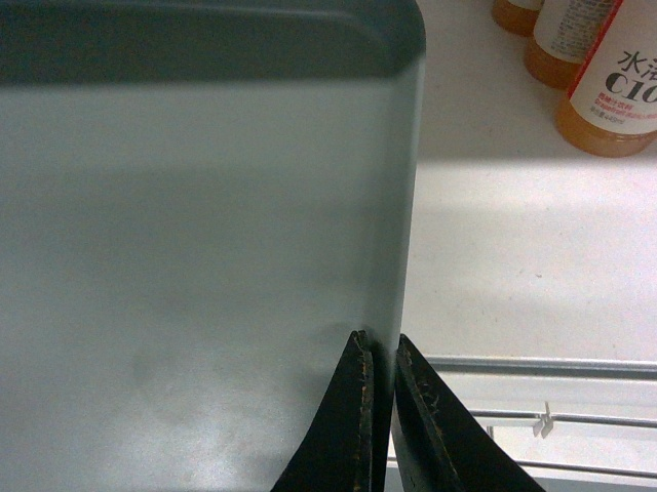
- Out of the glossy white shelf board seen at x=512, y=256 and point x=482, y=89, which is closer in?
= glossy white shelf board seen at x=512, y=256
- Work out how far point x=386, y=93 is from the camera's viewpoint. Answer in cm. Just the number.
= 13.0
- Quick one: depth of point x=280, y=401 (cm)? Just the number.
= 10.2
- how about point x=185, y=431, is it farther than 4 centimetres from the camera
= yes
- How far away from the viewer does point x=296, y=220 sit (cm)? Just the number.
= 11.8
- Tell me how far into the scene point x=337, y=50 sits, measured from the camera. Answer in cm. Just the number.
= 13.6
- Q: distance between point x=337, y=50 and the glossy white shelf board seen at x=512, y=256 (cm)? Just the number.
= 15.5
